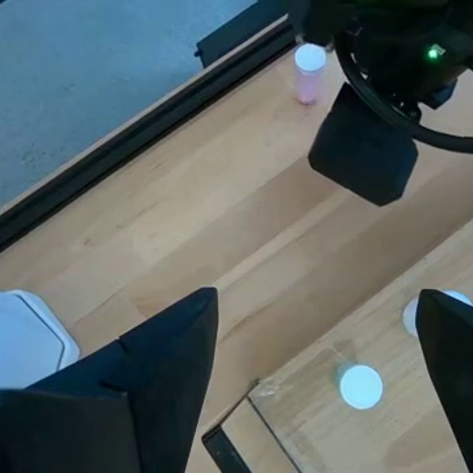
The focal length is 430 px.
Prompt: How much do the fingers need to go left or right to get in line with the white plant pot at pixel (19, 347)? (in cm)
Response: 19 centimeters left

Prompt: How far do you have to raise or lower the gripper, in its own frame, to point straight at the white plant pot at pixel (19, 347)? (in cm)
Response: 12 centimeters down

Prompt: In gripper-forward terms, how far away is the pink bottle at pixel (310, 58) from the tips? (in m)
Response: ~0.31 meters

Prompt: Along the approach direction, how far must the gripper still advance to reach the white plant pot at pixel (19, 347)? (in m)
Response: ~0.16 meters

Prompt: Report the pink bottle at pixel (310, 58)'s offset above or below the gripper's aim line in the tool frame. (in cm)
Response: 8 centimeters up

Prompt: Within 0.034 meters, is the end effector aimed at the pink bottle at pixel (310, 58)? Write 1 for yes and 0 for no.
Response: 0

